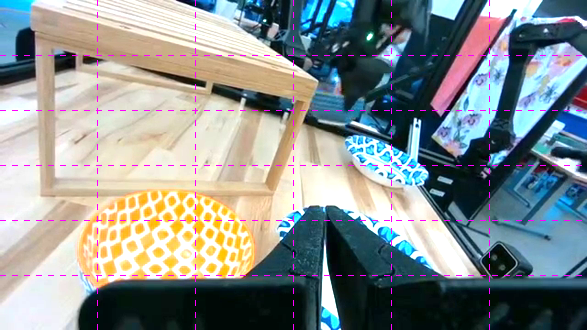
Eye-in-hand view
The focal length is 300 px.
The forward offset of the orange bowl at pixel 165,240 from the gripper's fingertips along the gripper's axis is 12.4 centimeters.
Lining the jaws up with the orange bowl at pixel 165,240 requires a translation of 12.5 centimeters to the left and 9.2 centimeters down.
